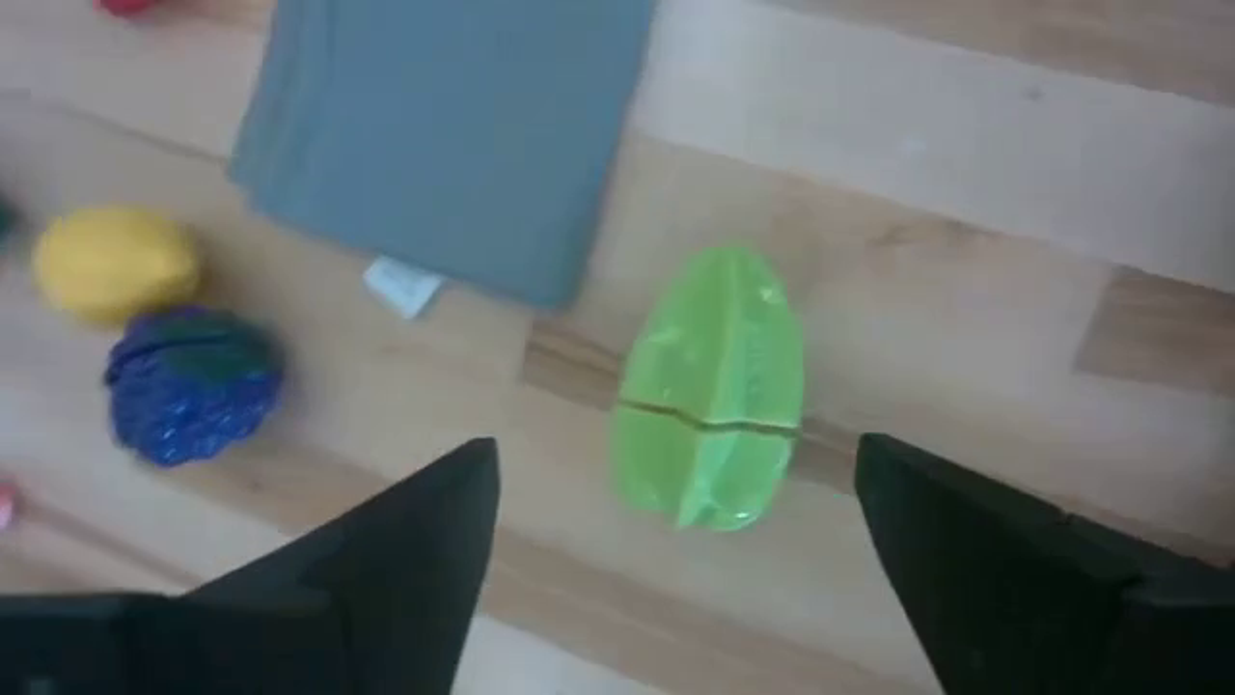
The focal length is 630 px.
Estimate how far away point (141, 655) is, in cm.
3.7
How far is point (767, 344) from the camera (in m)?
0.164
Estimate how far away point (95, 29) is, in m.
0.230
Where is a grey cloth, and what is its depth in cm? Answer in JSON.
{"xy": [431, 134], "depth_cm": 19.2}
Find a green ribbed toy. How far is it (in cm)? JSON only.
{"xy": [705, 421], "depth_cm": 16.2}
